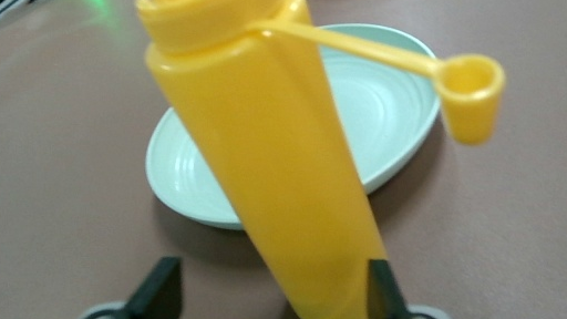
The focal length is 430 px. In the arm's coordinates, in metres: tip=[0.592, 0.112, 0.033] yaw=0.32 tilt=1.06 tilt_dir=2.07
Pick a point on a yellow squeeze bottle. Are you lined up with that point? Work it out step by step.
Yellow squeeze bottle: at (249, 93)
Where the gripper would land, going straight down: (276, 276)
Gap right in the picture ≈ 0.022 m (measured in the arm's xy plane; from this camera angle, the point appears left of the landing spot)
Gap up in the picture ≈ 0.002 m
Picture right, in the arm's axes = (cos(yaw), sin(yaw)) = (cos(0.32), sin(0.32)) = (0.949, 0.315)
Picture up, in the arm's axes = (-sin(yaw), cos(yaw)) = (-0.315, 0.949)
Move = gap right × picture right + gap up × picture up = 0.022 × (0.949, 0.315) + 0.002 × (-0.315, 0.949) = (0.020, 0.009) m
Goal = tip + move = (0.592, 0.112) + (0.020, 0.009) = (0.612, 0.121) m
Distance to move = √(0.020² + 0.009²) = 0.022 m
Lined up (within 0.02 m)? 0.022 ≥ 0.02, so no
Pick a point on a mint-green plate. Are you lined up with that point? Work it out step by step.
Mint-green plate: at (387, 104)
Where the gripper would land, going straight down: (276, 276)
Gap right in the picture ≈ 0.058 m
Gap up in the picture ≈ 0.133 m
Picture right, in the arm's axes = (cos(yaw), sin(yaw)) = (cos(0.32), sin(0.32)) = (0.949, 0.315)
Picture up, in the arm's axes = (-sin(yaw), cos(yaw)) = (-0.315, 0.949)
Move = gap right × picture right + gap up × picture up = 0.058 × (0.949, 0.315) + 0.133 × (-0.315, 0.949) = (0.013, 0.144) m
Goal = tip + move = (0.592, 0.112) + (0.013, 0.144) = (0.605, 0.256) m
Distance to move = √(0.013² + 0.144²) = 0.145 m
Lined up (within 0.02 m)? 0.145 ≥ 0.02, so no
